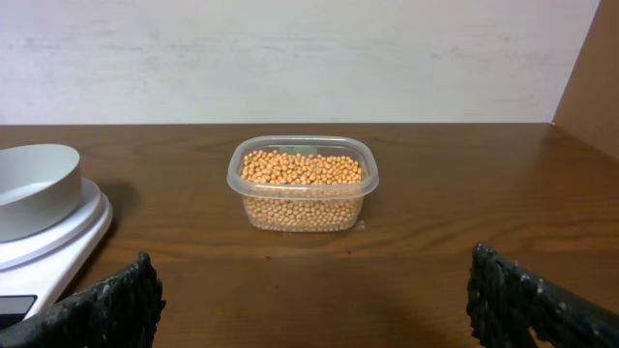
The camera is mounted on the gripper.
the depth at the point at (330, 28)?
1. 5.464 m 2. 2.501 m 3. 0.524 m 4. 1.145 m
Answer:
3
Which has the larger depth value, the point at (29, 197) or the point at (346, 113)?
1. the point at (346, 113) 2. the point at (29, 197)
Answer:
1
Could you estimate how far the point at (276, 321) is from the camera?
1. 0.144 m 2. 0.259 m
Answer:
2
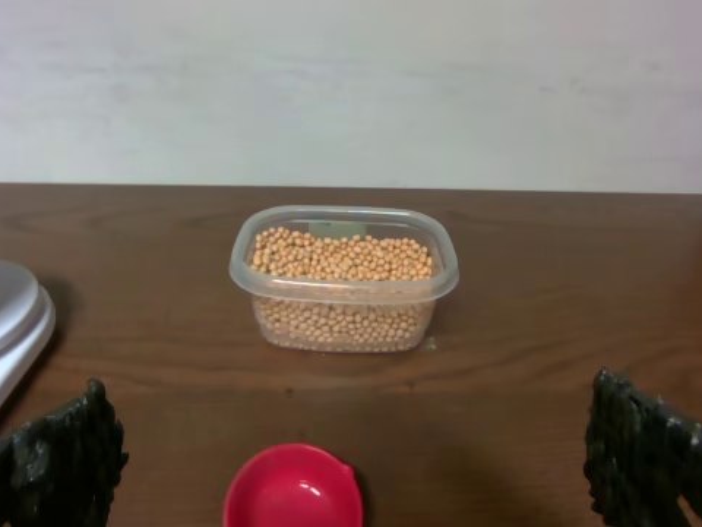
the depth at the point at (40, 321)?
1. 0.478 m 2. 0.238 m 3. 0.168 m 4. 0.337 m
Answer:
4
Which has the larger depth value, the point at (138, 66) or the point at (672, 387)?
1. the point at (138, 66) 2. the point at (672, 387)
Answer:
1
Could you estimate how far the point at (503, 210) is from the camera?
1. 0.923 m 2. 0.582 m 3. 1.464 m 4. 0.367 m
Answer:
2
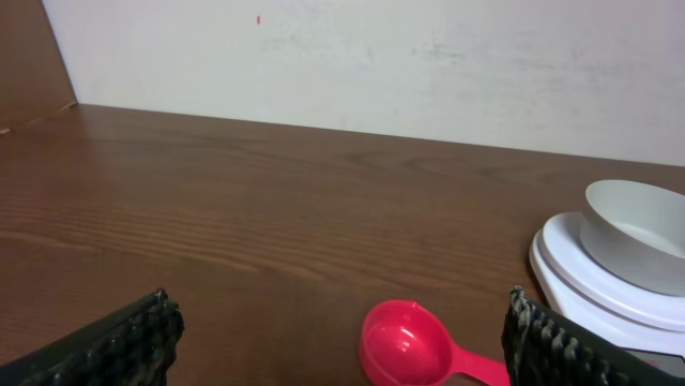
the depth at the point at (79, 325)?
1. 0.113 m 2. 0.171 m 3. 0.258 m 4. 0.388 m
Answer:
3
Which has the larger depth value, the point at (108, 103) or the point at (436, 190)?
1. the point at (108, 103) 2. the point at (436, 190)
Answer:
1
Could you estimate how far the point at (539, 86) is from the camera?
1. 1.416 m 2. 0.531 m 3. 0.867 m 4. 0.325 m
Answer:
2
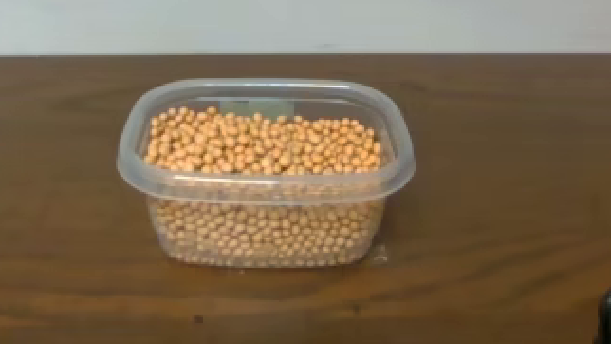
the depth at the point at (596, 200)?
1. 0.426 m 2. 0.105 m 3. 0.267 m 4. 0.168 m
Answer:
1
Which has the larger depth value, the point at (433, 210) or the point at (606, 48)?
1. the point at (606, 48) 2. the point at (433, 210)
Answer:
1
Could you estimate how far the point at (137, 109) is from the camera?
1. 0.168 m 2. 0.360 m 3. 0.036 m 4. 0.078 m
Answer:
2
